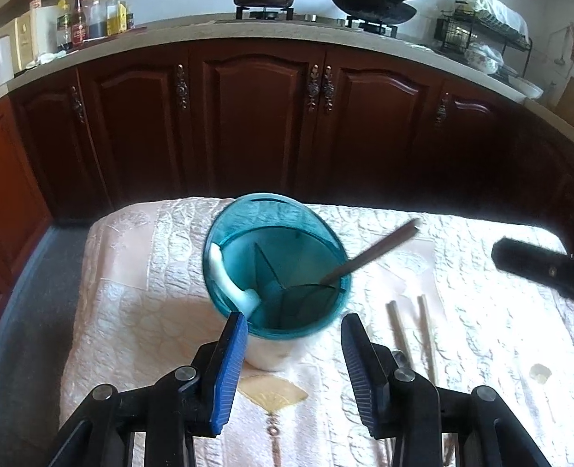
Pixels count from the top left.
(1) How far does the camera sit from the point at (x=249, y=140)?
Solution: 905 mm
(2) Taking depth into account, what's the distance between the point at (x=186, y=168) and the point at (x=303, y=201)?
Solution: 459 mm
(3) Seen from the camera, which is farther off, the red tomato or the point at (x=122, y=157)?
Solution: red tomato not found
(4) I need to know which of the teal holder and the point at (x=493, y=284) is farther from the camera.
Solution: the point at (x=493, y=284)
